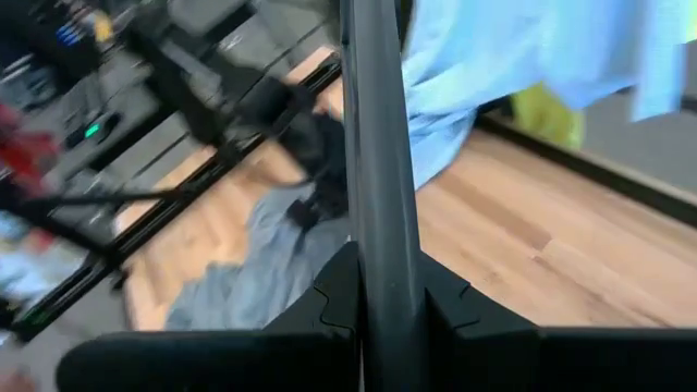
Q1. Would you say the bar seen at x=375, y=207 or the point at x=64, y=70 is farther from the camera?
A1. point at x=64, y=70

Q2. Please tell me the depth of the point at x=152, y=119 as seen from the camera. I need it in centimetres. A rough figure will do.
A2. 102

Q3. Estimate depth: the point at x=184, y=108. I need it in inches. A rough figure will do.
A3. 28

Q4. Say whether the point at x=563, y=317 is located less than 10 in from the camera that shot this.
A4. no

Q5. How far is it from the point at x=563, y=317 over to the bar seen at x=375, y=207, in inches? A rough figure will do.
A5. 17

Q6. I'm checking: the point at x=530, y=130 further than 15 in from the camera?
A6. yes

